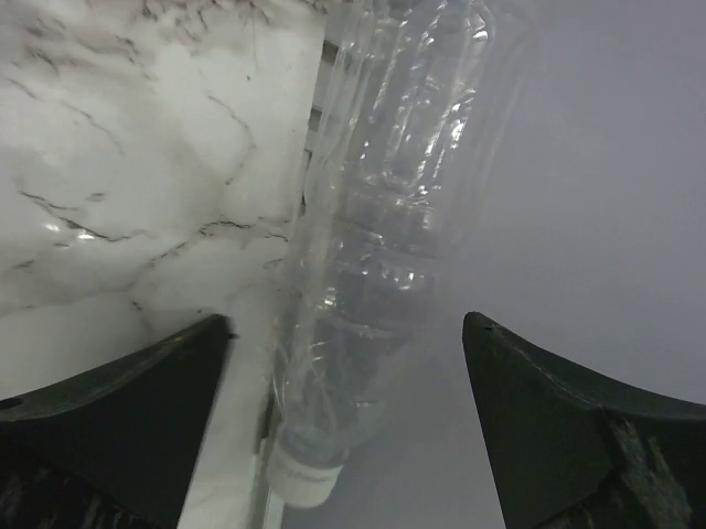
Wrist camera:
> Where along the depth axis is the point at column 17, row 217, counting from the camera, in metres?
0.112 metres
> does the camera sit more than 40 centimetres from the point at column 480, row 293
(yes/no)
no
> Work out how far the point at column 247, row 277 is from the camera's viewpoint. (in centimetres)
15.9 centimetres
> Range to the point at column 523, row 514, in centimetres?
9.5 centimetres
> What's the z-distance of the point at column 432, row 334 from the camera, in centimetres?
17.3 centimetres
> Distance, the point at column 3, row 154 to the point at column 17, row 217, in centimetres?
1.6 centimetres
